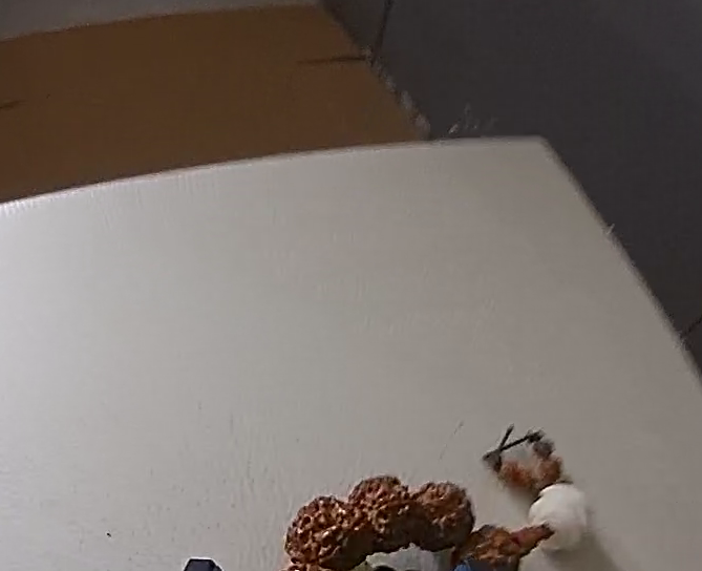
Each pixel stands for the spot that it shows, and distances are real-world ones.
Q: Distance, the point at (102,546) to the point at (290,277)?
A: About 101 mm apart.
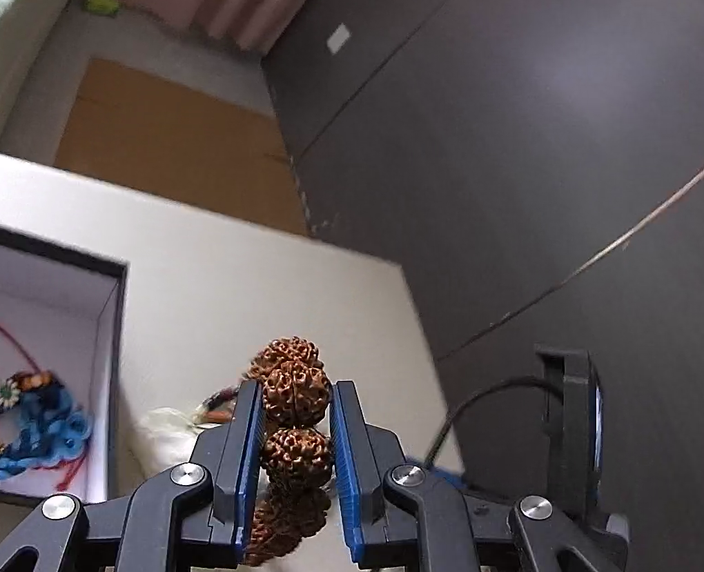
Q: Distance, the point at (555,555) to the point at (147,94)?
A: About 1222 mm apart.
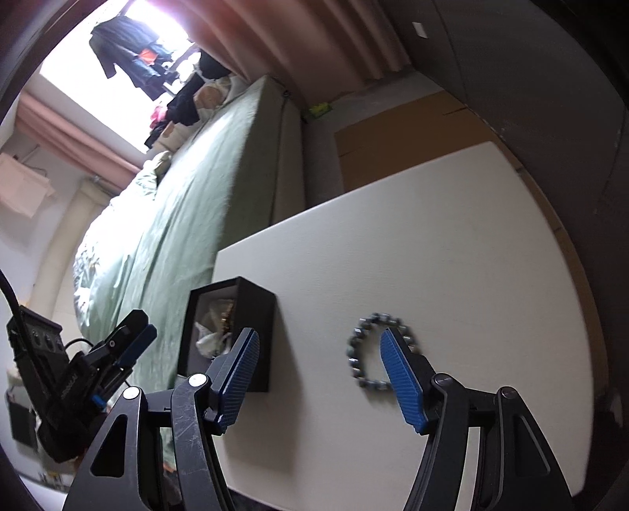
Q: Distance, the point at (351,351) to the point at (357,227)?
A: About 124 mm apart.
